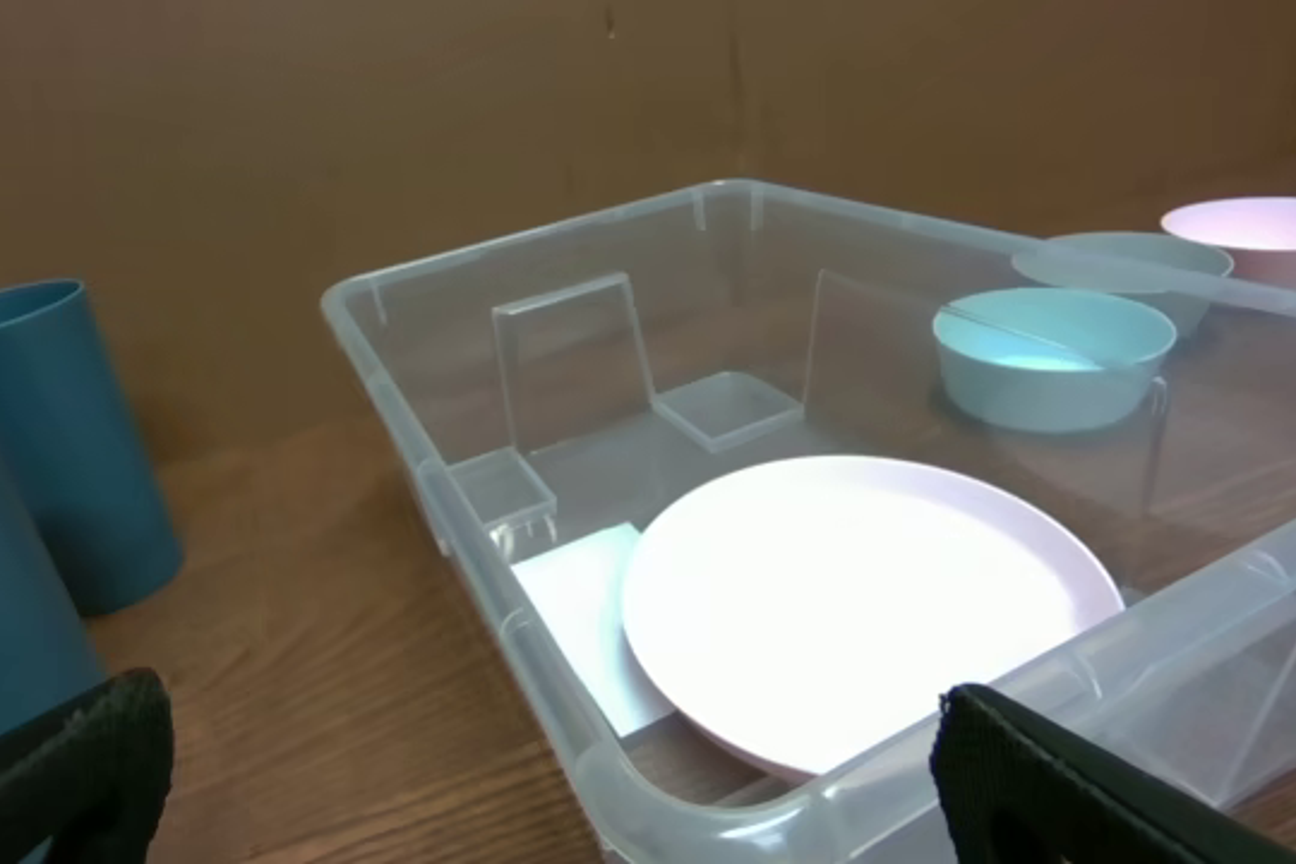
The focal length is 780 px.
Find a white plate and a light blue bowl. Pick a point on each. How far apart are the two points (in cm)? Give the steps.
White plate: pixel (853, 584), depth ≈ 32.6 cm
Light blue bowl: pixel (1054, 351), depth ≈ 32.4 cm
Gap in the image plane ≈ 12.9 cm
Depth gap = 32.6 − 32.4 = 0.2 cm
Straight-line distance = √(gap in the image plane² + depth gap²) = √(12.9² + 0.2²) = 12.9 cm
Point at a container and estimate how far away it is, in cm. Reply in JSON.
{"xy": [670, 339], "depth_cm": 50.7}
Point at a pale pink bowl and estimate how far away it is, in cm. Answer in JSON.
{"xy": [1268, 229], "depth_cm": 55.7}
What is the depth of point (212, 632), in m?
0.397
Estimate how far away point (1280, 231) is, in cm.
55.5
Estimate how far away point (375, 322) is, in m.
0.438
